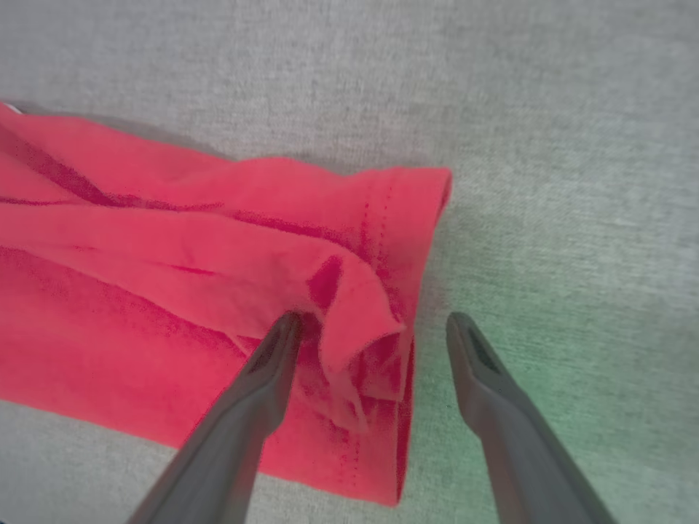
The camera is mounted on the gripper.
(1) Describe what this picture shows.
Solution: A piece of bright red fabric, partly folded, lies on a plain grey surface with dark gripper fingers reaching over it.
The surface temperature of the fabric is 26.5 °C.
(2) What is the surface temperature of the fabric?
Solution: 26.5 °C
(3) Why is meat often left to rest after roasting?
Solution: Resting lets the juices settle back through the meat so that it stays moist when cut.
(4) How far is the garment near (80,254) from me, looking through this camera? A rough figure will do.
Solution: About 5 inches
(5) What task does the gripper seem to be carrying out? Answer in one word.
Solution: Folding
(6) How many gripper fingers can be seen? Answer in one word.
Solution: Two
